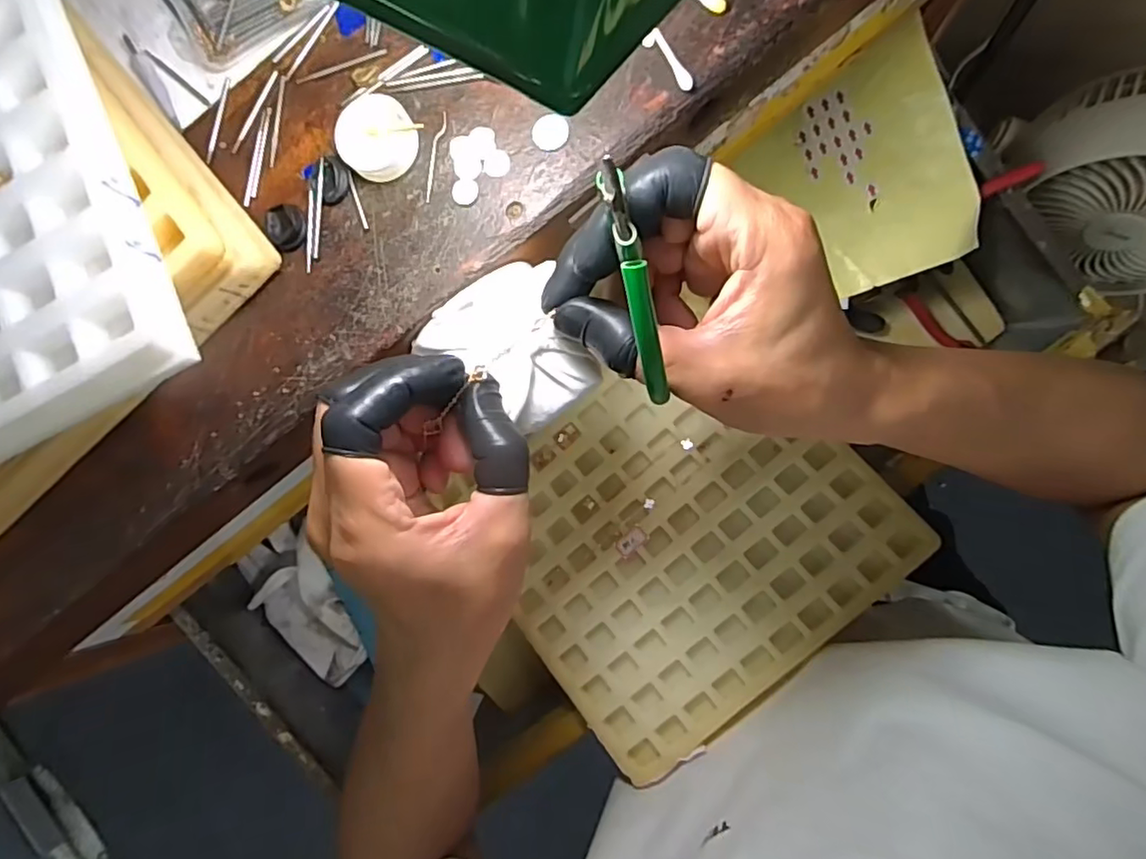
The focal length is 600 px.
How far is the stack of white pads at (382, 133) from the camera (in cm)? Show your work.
Opposite edges: (376, 93), (376, 183)
Real size ≈ 3.9 cm
Size in the image = 183 − 93 = 90 px
Depth = focal length × real size ÷ size in the image = 600 × 3.9 ÷ 90 = 26.0 cm
